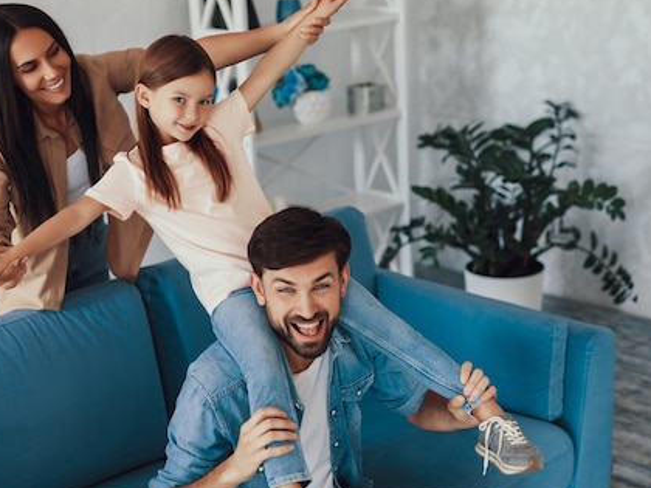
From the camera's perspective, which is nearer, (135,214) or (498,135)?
(135,214)

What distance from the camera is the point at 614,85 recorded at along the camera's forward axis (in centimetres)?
457

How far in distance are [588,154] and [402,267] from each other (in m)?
0.86

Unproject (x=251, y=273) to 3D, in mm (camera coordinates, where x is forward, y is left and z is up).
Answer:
(2577, 154, -62)

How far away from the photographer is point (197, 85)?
2.55m

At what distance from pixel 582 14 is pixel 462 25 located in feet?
1.90

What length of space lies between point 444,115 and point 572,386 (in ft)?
8.00

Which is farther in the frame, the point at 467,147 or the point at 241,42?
the point at 467,147

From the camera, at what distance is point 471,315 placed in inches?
123

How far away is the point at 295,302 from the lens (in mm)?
2352

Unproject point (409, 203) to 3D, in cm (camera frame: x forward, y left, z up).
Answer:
(503, -34, 16)

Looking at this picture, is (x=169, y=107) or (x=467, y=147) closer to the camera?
(x=169, y=107)

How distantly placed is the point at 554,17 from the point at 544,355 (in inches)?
82.7

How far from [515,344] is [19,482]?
1.22 meters

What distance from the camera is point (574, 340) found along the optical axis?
2.96 metres

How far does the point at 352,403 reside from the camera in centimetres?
254

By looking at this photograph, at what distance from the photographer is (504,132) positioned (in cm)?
442

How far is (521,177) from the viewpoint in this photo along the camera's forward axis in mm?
4300

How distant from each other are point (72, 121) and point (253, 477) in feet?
3.55

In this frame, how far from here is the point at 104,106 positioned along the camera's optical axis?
3.01m

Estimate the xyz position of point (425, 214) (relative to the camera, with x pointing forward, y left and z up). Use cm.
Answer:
(541, -43, 13)

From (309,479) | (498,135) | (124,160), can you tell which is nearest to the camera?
(309,479)

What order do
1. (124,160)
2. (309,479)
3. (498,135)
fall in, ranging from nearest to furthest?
(309,479) → (124,160) → (498,135)
